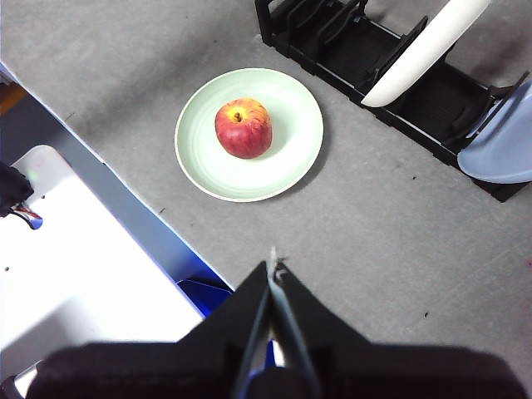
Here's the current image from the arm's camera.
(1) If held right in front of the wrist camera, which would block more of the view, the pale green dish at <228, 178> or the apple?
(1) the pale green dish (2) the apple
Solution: 1
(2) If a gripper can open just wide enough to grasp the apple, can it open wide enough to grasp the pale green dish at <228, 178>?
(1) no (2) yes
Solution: 1
